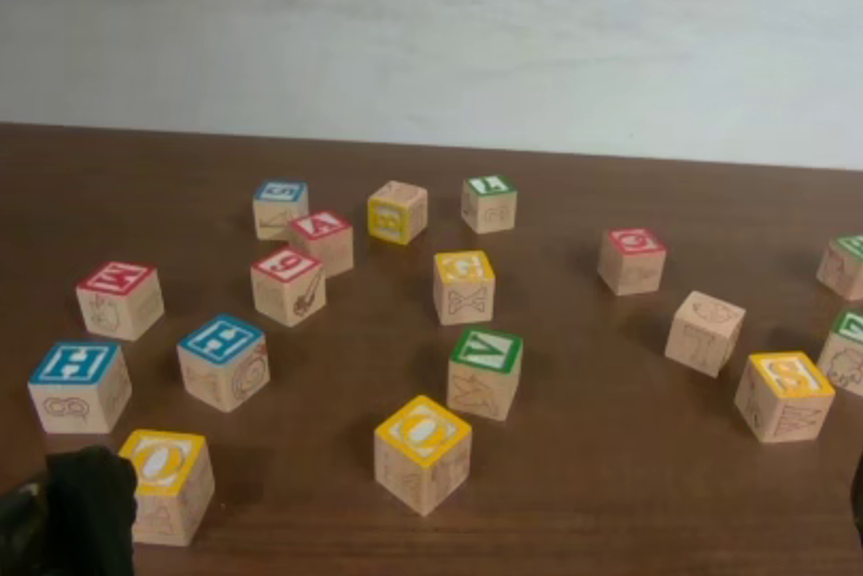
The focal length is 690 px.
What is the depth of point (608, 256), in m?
0.449
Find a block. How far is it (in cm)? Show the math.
Pixel: (421, 438)
Endpoints: (386, 488), (459, 416)
Size in pixels = √((459 - 386)² + (488 - 416)²) = 103 px
Real size ≈ 4.3 cm
Distance = focal length × real size / size in pixels = 690 × 4.3 / 103 = 28.8 cm
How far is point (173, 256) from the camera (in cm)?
45.2
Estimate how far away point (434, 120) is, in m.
0.625
